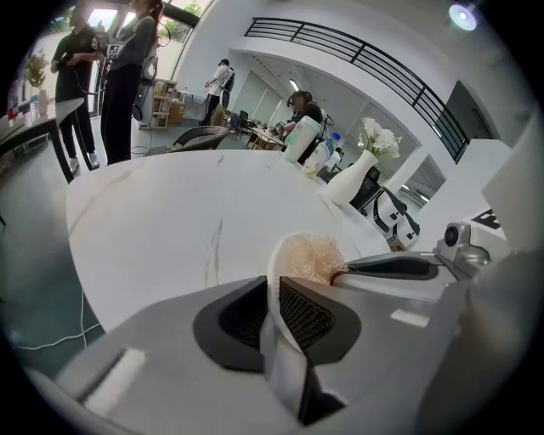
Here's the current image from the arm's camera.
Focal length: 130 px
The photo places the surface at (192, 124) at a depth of 260.9 centimetres.
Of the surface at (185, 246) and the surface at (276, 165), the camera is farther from the surface at (276, 165).
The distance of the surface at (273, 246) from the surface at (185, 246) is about 9.4 centimetres.
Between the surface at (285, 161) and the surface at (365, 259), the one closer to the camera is the surface at (365, 259).
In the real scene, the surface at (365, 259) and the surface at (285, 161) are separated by 45.5 centimetres, point to point.
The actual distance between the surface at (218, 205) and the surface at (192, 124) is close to 393.4 centimetres.
